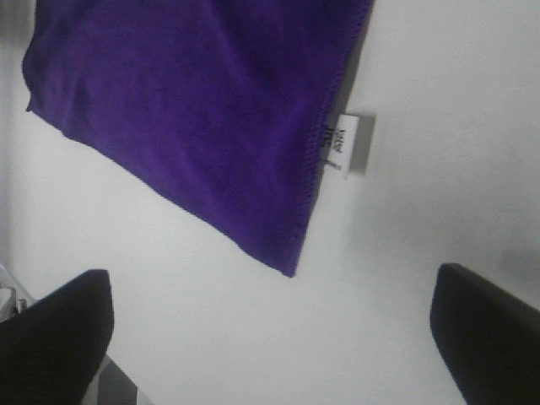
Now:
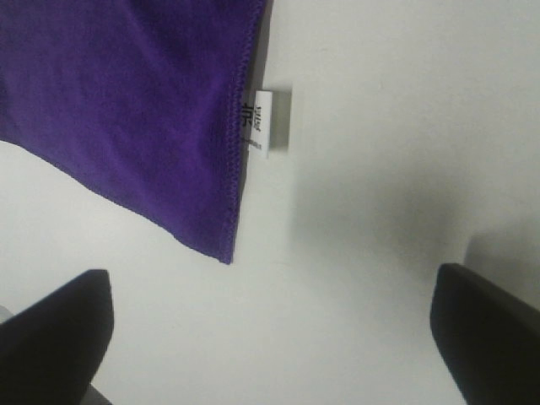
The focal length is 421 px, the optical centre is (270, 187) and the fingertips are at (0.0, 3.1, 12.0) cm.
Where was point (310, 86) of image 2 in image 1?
[395, 114]
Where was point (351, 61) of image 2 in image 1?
[440, 93]
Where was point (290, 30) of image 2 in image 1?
[381, 60]
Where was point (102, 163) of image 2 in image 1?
[174, 170]
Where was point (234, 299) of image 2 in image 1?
[292, 311]
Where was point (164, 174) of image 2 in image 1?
[236, 185]
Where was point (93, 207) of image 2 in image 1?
[159, 211]
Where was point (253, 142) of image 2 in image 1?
[331, 162]
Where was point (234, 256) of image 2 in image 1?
[298, 269]
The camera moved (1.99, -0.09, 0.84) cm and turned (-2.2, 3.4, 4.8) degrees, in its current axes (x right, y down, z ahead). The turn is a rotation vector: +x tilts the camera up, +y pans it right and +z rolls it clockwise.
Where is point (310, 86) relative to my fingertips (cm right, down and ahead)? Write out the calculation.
In image 1: (395, 114)
Lens distortion: small
Corrected for the turn = (395, 114) rotated by (2.2, -3.4, -4.8) degrees = (362, 89)
Shift in x = 362 - 310 = 52 px
Pixels from centre = 362 - 270 = 92 px
Depth = (focal length * move right - pixels from centre * move ahead) / shift = (421 * 1.99 - 92 * 0.84) / 52 = (837.79 - 77.28) / 52 = 760.51 / 52 = 14.6 cm
Right of the camera = (x - centre x) * depth / focal length = (310 - 270) * 14.6 / 421 = 1.4 cm
Down from the camera = (y - centre y) * depth / focal length = (86 - 187) * 14.6 / 421 = -3.5 cm
From the fingertips = (right, down, depth) - fingertips = (1.4, -3.5, 14.6) - (0.0, 3.1, 12.0) = (1.4, -6.6, 2.6) cm
Between the fingers? no
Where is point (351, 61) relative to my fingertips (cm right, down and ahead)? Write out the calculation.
In image 1: (440, 93)
Lens distortion: small
Corrected for the turn = (440, 93) rotated by (2.2, -3.4, -4.8) degrees = (404, 65)
Shift in x = 404 - 351 = 53 px
Pixels from centre = 404 - 270 = 134 px
Depth = (focal length * move right - pixels from centre * move ahead) / shift = (421 * 1.99 - 134 * 0.84) / 53 = (837.79 - 112.56) / 53 = 725.23 / 53 = 13.7 cm
Right of the camera = (x - centre x) * depth / focal length = (351 - 270) * 13.7 / 421 = 2.6 cm
Down from the camera = (y - centre y) * depth / focal length = (61 - 187) * 13.7 / 421 = -4.1 cm
From the fingertips = (right, down, depth) - fingertips = (2.6, -4.1, 13.7) - (0.0, 3.1, 12.0) = (2.6, -7.2, 1.7) cm
Between the fingers? no
